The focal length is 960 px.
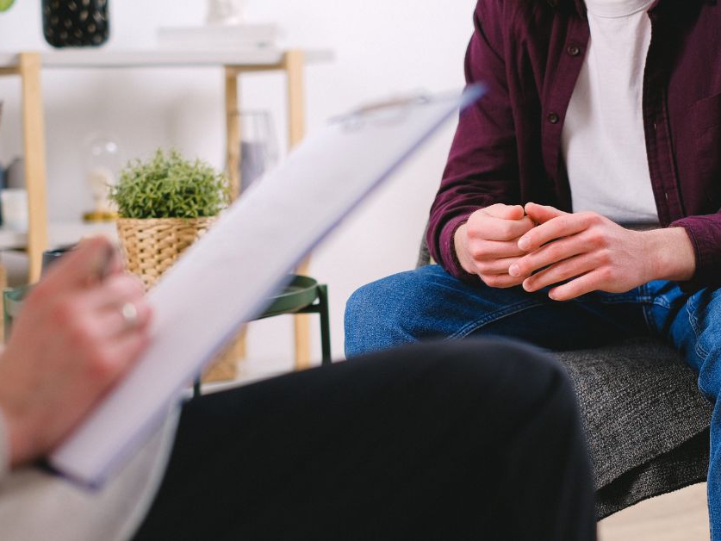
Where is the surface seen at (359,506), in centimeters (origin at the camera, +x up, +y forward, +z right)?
(-14, 56, 0)

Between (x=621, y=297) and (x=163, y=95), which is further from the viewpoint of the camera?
(x=163, y=95)

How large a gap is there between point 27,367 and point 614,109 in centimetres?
110

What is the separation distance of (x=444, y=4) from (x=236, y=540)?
8.32 feet

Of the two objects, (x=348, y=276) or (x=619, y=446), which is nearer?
(x=619, y=446)

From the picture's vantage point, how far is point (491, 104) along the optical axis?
147cm

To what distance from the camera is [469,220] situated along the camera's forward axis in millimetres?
1251

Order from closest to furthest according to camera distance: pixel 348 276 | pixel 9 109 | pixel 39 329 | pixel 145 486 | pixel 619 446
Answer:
pixel 39 329 < pixel 145 486 < pixel 619 446 < pixel 9 109 < pixel 348 276

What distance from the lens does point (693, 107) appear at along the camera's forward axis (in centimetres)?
128

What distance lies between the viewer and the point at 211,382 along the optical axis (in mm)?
2539

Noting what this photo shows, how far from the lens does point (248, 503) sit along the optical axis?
21.8 inches

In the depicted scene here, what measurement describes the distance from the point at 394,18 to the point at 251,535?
243 centimetres

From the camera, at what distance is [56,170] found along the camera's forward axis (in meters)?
2.42

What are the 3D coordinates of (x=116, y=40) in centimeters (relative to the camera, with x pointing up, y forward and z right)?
(58, 244, -62)

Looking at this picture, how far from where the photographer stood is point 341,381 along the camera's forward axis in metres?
0.58

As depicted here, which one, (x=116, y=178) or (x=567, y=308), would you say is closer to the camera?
(x=567, y=308)

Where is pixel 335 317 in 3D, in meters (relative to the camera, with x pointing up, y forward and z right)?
(-0.14, 2.82, -0.07)

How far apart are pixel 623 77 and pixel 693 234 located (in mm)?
318

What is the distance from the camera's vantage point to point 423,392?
0.56 meters

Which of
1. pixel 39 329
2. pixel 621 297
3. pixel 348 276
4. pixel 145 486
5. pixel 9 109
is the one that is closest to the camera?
pixel 39 329

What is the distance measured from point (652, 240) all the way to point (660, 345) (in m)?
0.17

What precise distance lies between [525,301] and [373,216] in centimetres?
158

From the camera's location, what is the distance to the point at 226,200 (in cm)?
154
